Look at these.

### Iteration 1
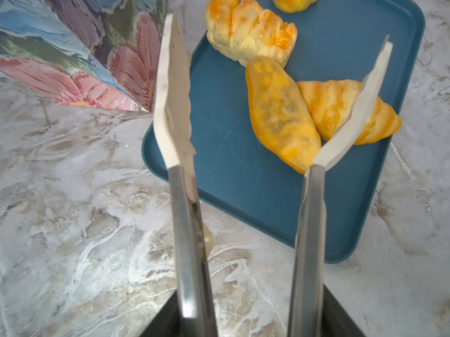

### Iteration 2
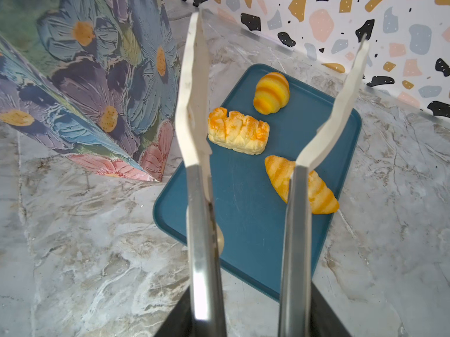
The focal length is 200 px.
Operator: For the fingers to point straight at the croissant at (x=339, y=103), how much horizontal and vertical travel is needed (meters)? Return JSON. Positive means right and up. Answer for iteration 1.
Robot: {"right_m": 0.10, "up_m": 0.06}
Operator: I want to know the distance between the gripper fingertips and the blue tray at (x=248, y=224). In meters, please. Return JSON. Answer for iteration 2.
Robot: {"answer_m": 0.23}
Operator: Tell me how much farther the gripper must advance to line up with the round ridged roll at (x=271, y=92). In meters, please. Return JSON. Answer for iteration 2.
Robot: {"answer_m": 0.33}
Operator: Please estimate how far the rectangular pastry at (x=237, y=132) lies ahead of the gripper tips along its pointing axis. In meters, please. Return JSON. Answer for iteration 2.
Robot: {"answer_m": 0.26}
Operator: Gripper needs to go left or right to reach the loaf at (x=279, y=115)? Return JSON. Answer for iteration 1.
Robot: {"answer": "right"}
